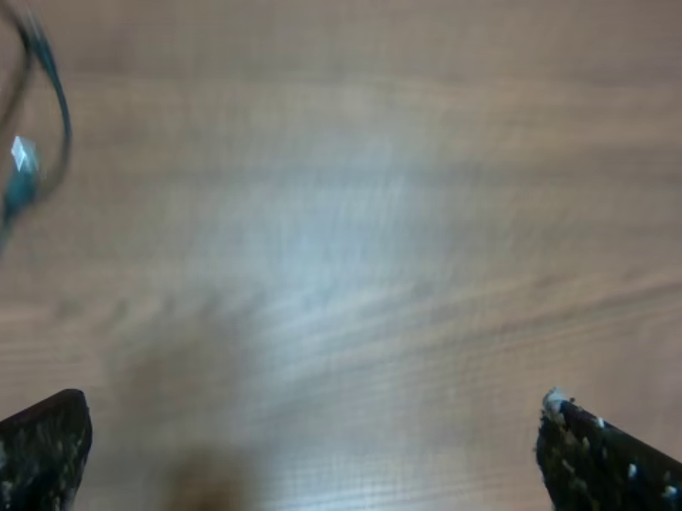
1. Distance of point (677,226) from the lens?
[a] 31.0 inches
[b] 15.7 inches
[b]
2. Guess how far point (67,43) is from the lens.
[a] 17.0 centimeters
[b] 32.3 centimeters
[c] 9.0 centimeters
[b]
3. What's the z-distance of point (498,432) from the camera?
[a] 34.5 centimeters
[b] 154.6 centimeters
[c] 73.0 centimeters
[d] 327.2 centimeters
[a]
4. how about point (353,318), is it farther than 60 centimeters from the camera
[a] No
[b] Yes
[a]
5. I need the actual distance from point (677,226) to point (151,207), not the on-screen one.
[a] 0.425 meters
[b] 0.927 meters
[a]
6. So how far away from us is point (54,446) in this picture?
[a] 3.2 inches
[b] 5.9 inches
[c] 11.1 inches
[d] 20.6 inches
[a]
